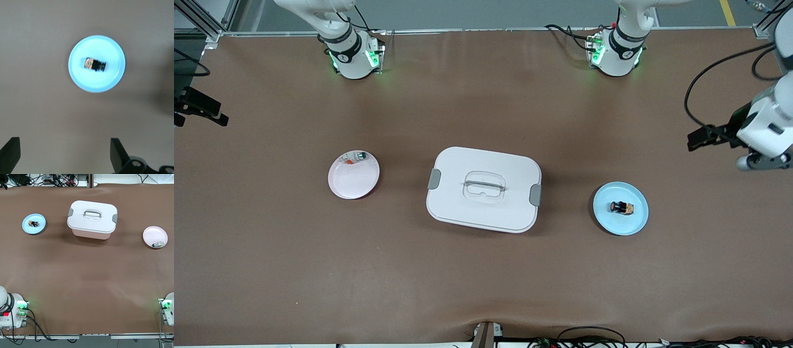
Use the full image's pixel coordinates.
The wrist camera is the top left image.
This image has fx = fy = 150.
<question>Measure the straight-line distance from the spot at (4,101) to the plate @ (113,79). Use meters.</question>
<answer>0.408 m</answer>
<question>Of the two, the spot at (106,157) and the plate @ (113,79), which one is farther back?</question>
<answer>the spot at (106,157)</answer>
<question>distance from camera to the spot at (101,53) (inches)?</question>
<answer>20.2 in</answer>
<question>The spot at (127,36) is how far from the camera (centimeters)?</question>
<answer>50.9 cm</answer>
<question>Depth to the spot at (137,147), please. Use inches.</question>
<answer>24.0 in</answer>
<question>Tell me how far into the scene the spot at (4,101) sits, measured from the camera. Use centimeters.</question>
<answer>55.4 cm</answer>
